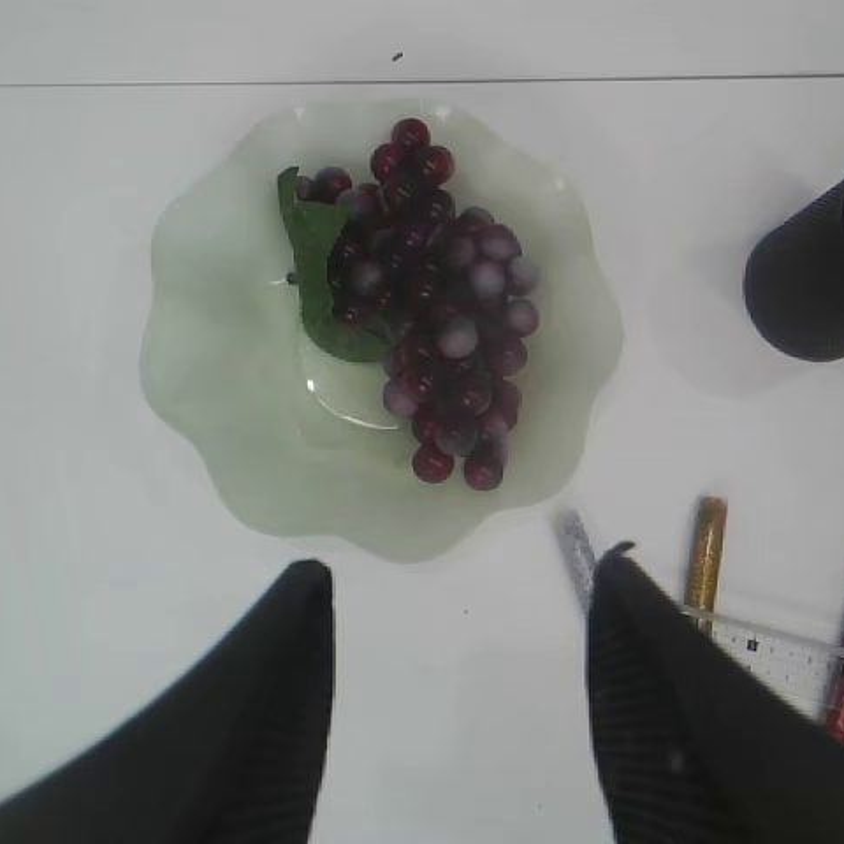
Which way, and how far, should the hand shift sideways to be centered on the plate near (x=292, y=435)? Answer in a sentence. Lining my fingers up with the plate near (x=292, y=435) takes a sideways move of 8.0 cm to the left.
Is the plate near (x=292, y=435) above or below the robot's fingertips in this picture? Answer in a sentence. In the picture, the plate near (x=292, y=435) is above the robot's fingertips.
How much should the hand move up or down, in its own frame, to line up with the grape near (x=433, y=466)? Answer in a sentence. For the arm to point straight at the grape near (x=433, y=466), its up/down shift in the gripper frame is 9.1 cm down.
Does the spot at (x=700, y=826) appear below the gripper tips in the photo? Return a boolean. True.
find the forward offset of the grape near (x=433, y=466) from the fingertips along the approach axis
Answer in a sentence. The axial distance from the jaws to the grape near (x=433, y=466) is 23.6 cm.
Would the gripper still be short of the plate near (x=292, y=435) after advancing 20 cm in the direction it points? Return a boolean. true
